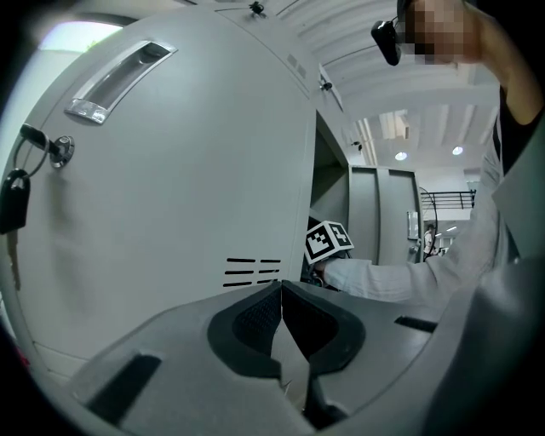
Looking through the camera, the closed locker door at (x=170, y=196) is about 7.0 centimetres away.
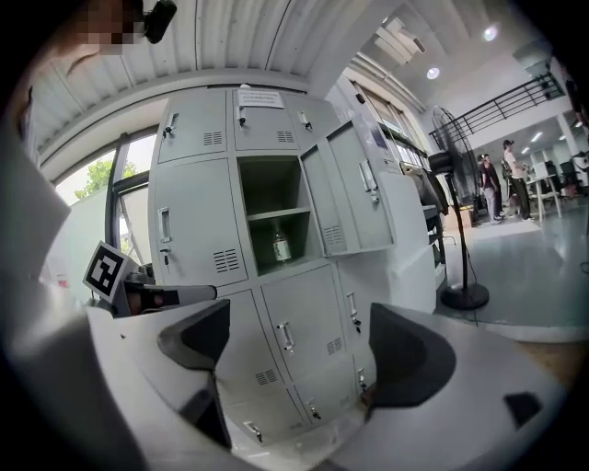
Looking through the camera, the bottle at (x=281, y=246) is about 56.2 centimetres away.
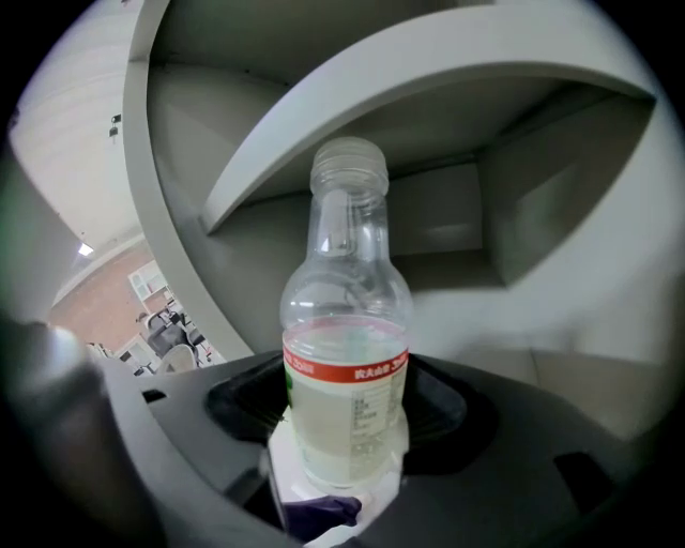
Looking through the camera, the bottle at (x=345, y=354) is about 5.4 centimetres away.
